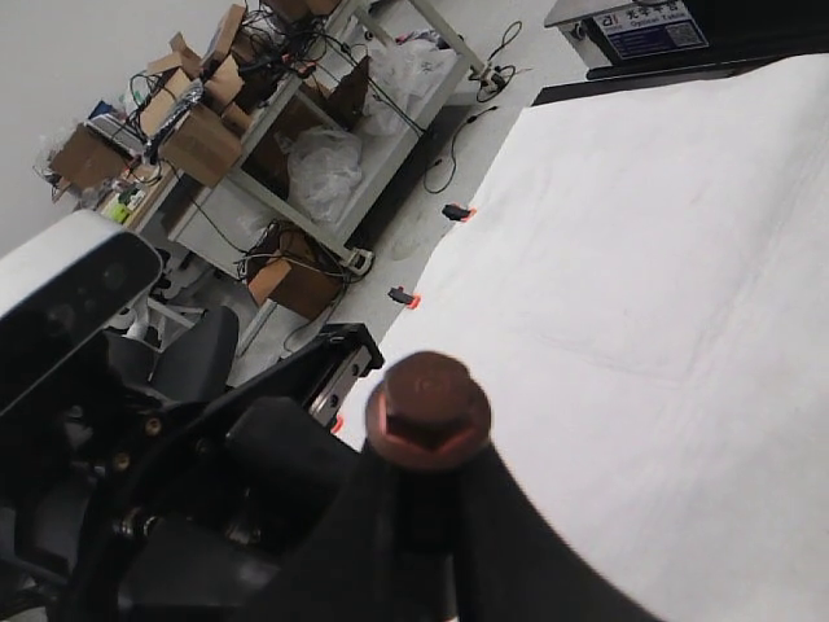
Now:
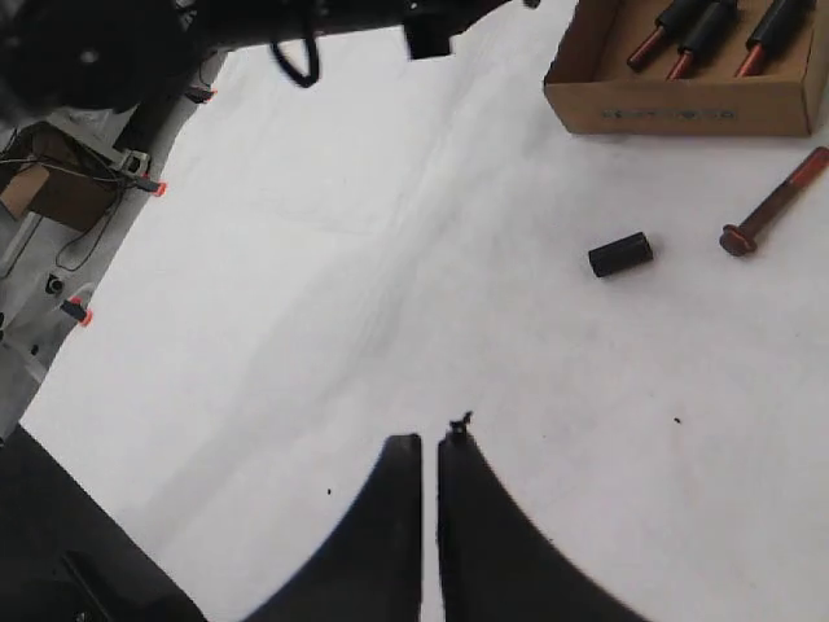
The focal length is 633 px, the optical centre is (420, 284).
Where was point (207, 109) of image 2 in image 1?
[465, 227]
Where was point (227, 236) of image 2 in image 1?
[484, 358]
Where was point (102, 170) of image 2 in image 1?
[333, 266]
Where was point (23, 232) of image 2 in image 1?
[260, 317]
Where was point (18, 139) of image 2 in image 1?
[268, 236]
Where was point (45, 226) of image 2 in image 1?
[279, 312]
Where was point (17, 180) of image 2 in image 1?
[264, 272]
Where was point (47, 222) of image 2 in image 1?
[281, 309]
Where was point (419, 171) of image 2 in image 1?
[724, 310]
